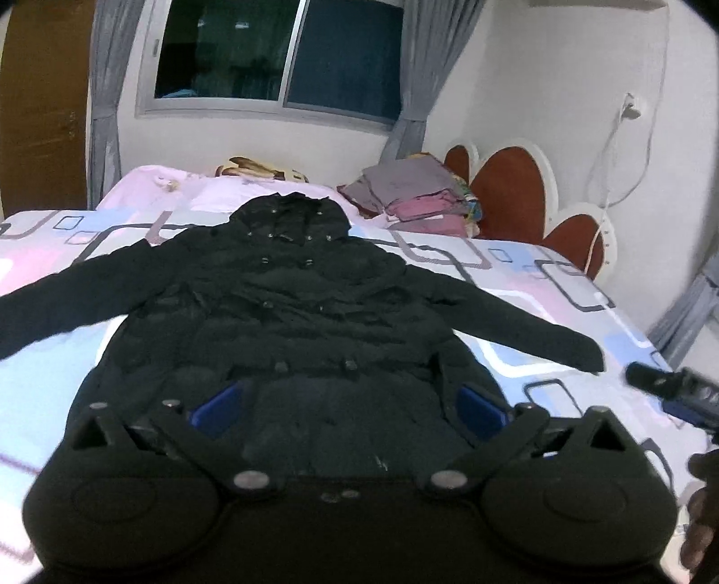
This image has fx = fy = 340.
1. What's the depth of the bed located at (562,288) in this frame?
31 in, roughly.
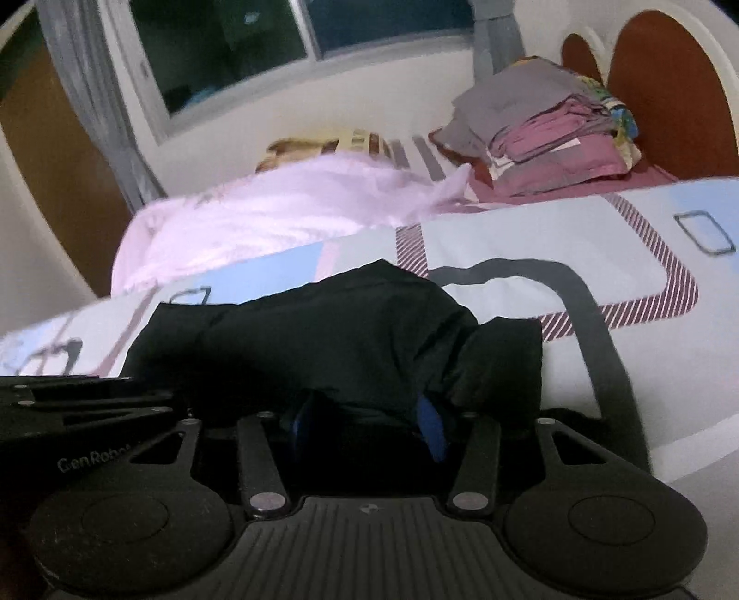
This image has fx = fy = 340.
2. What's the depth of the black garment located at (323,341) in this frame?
5 in, roughly.
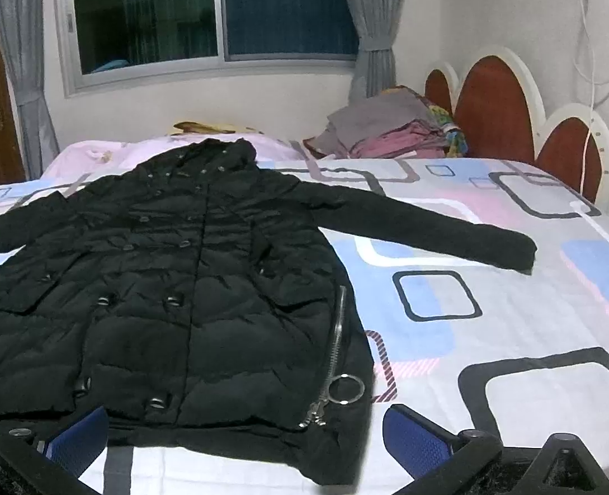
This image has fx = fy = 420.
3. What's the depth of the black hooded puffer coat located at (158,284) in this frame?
17 in, roughly.
